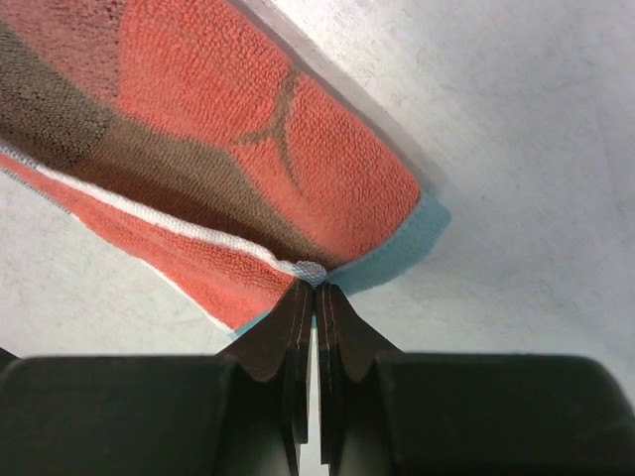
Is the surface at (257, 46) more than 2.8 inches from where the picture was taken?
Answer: Yep.
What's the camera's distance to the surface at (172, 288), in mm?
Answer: Roughly 209 millimetres.
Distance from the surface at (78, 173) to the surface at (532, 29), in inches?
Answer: Roughly 6.5 inches.
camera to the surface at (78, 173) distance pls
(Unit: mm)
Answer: Roughly 157 millimetres.
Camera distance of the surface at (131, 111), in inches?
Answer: Roughly 5.5 inches.
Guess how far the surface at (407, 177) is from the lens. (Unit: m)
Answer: Roughly 0.133 metres.
